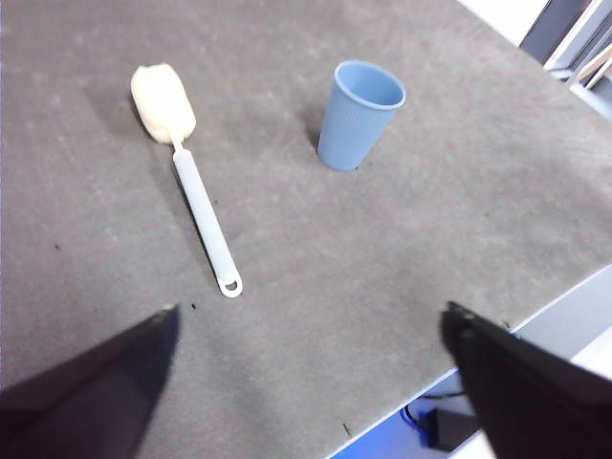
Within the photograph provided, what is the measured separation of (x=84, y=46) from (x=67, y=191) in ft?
0.78

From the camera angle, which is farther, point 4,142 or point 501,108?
point 501,108

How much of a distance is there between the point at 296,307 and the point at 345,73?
0.887ft

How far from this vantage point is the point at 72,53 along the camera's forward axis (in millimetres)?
513

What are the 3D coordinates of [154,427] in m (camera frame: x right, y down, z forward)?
(-0.108, 0.135, 0.298)

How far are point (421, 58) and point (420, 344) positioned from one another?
57.1cm

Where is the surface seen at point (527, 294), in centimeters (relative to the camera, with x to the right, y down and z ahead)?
(24.0, 7.2, 49.0)

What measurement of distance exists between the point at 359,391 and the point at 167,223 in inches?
8.94

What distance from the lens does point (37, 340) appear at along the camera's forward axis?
308 millimetres

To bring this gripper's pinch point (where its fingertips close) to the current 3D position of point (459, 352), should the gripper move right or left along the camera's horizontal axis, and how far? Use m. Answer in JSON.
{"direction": "right", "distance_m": 0.041}

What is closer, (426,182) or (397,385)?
(397,385)

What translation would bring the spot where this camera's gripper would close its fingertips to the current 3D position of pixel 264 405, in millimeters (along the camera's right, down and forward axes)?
(-37, 106, 196)

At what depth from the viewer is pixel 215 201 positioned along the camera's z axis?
439 mm

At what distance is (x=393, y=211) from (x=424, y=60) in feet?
1.34

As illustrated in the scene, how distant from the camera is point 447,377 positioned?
39.5cm

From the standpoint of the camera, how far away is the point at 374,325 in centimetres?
40.3

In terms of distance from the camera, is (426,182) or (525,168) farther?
(525,168)

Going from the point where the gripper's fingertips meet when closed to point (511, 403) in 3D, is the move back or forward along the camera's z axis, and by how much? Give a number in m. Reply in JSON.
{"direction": "back", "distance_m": 0.034}

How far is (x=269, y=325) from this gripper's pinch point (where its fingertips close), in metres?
0.25

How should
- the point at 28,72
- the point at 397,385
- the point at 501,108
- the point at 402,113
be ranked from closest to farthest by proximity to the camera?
the point at 397,385 < the point at 28,72 < the point at 402,113 < the point at 501,108

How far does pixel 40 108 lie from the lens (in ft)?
1.46

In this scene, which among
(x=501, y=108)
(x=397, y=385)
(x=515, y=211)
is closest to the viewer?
(x=397, y=385)

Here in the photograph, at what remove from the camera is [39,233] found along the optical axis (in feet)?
1.18

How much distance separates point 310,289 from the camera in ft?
1.33

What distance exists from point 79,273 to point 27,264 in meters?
0.04

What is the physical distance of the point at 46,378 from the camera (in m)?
0.09

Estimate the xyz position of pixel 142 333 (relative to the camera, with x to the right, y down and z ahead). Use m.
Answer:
(-0.042, 0.026, 0.109)
